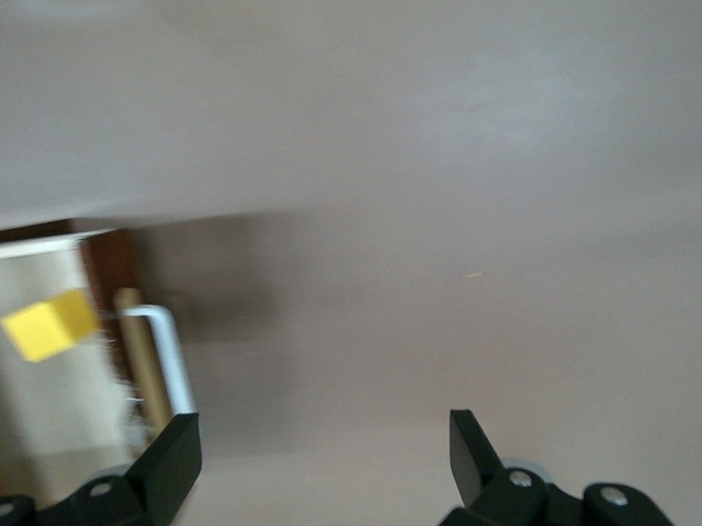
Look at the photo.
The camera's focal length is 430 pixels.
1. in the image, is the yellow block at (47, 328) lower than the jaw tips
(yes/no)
no
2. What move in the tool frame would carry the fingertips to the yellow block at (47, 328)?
27.0 centimetres left, 2.5 centimetres down and 22.5 centimetres forward
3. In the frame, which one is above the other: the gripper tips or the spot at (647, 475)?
the gripper tips
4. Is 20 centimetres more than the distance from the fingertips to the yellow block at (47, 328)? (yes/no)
no
